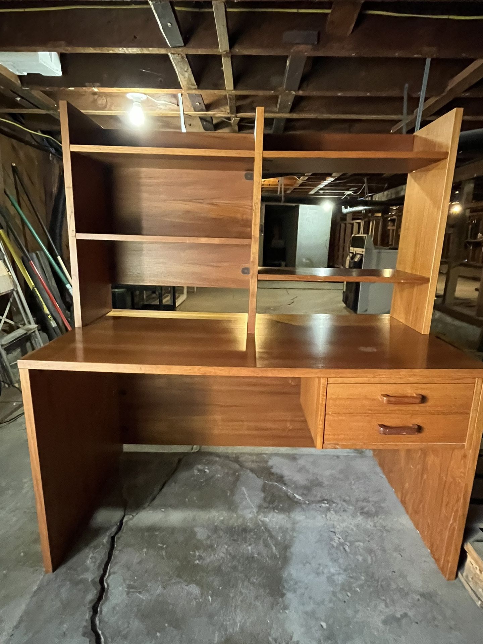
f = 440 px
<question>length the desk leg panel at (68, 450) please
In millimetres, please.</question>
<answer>701 mm</answer>
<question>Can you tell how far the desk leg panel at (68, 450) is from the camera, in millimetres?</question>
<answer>1559 mm</answer>
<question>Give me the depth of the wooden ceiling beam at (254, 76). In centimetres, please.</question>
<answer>226.1 cm</answer>
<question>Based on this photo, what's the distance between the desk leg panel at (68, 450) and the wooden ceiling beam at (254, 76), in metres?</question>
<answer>1.979 m</answer>
